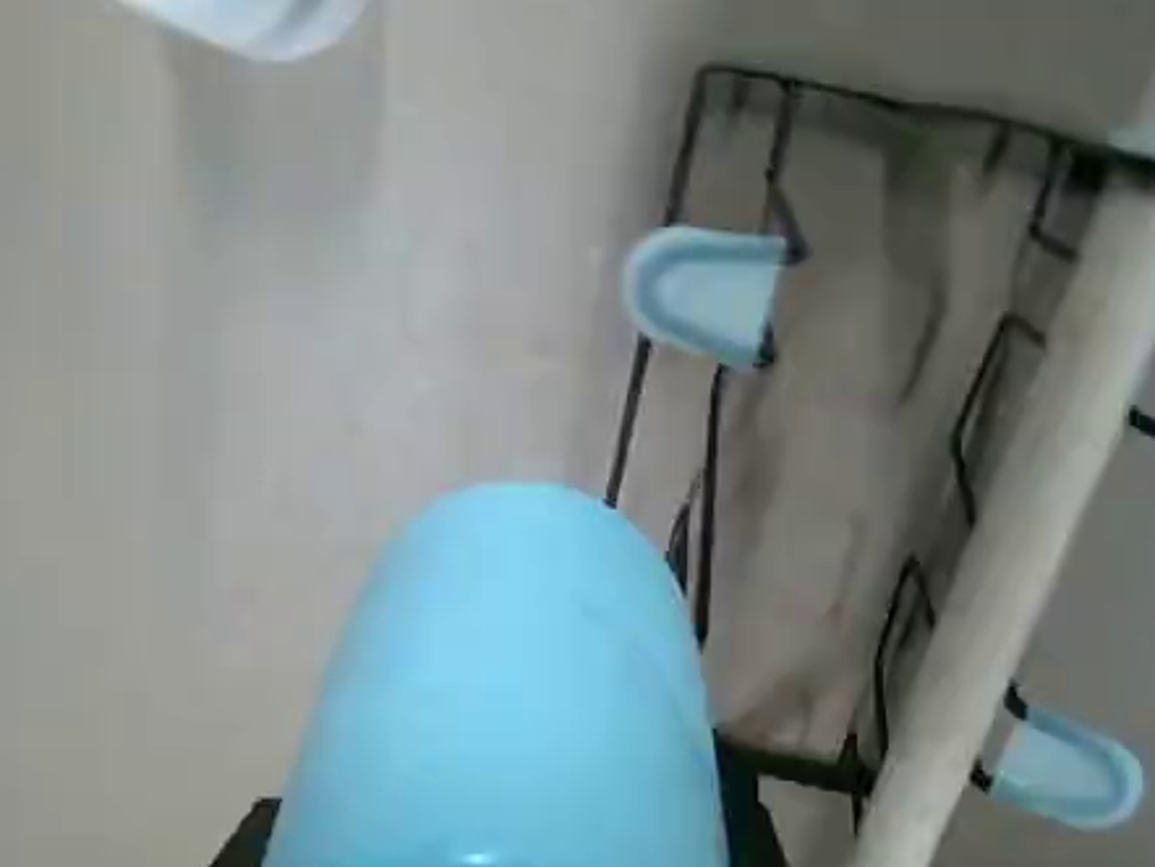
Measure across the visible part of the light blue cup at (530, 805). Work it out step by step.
True size ≈ 5.1 cm
Edges: (283, 805), (717, 805)
Size in pixels = 717 - 283 = 434 px
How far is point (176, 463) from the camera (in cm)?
35.6
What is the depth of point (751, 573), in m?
0.35
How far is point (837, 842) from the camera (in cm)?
38.7
